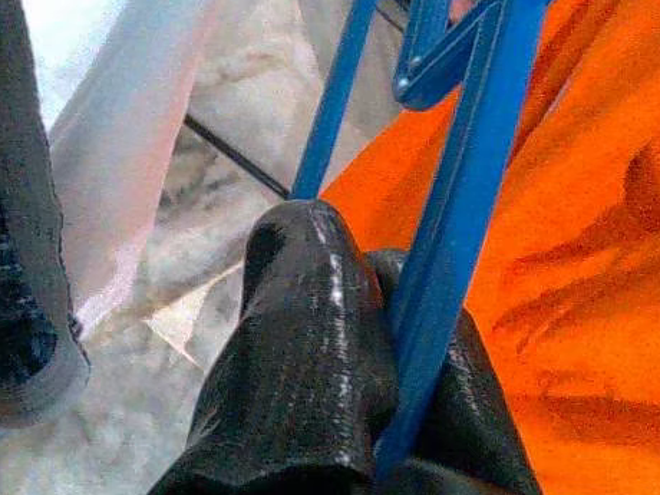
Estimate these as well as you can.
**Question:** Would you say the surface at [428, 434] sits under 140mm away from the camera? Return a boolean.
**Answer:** True

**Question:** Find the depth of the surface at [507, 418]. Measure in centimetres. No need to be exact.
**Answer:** ~7cm.

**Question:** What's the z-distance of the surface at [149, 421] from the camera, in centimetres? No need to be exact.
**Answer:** ~75cm.

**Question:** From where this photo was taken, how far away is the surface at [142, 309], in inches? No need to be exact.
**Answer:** ~31in.

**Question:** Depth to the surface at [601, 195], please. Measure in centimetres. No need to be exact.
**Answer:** ~35cm.

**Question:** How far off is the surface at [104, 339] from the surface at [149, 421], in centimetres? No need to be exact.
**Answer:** ~12cm.

